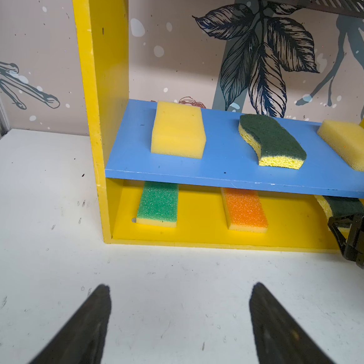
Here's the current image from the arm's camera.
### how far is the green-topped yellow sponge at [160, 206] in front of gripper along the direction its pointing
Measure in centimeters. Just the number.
24.0

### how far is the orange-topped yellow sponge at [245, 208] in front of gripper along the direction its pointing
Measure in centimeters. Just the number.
25.8

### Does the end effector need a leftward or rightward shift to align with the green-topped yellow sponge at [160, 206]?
left

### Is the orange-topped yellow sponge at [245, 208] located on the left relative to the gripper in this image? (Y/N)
N

